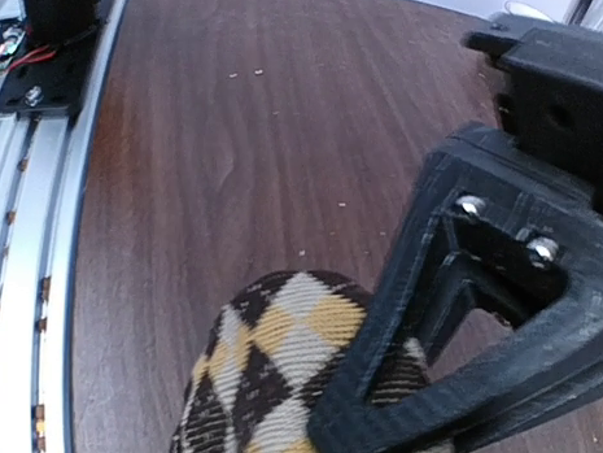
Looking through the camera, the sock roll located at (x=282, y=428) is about 8.8 centimeters away.
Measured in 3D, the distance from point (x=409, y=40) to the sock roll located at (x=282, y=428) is 44.4 centimeters.
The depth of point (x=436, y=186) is 10.2 centimeters.
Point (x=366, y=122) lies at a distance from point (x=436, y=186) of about 25.1 centimeters.
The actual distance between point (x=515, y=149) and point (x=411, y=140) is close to 25.6 centimeters.
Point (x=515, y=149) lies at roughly 9.6 centimeters from the camera.
